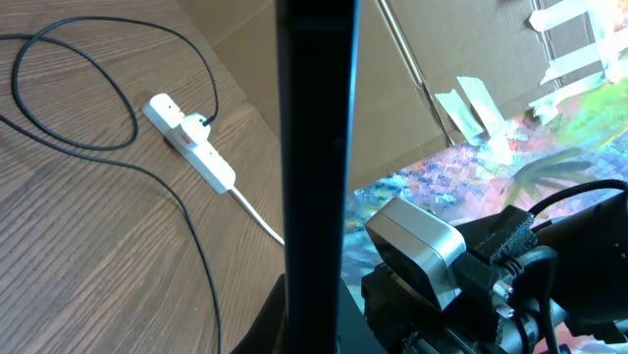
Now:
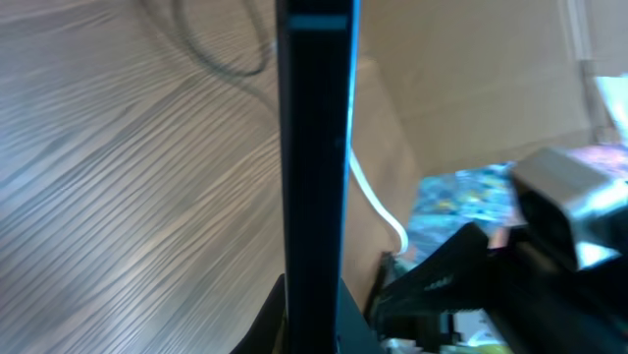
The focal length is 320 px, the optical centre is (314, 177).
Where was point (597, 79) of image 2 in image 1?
[436, 95]
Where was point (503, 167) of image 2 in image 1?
[390, 179]
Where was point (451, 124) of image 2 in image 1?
hidden
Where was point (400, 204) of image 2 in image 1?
hidden
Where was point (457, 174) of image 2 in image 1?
[355, 193]
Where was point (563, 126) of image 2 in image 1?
[424, 136]
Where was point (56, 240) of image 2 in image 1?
out of view
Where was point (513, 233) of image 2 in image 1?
moved
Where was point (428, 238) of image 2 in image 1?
[347, 257]
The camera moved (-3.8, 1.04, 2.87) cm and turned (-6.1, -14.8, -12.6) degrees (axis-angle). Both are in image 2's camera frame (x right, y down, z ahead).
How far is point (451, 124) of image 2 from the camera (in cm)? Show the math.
In image 1: hidden, so can't triangulate
Depth ~ 90.1 cm
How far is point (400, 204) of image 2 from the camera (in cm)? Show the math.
In image 1: hidden, so can't triangulate
Depth ~ 83.5 cm
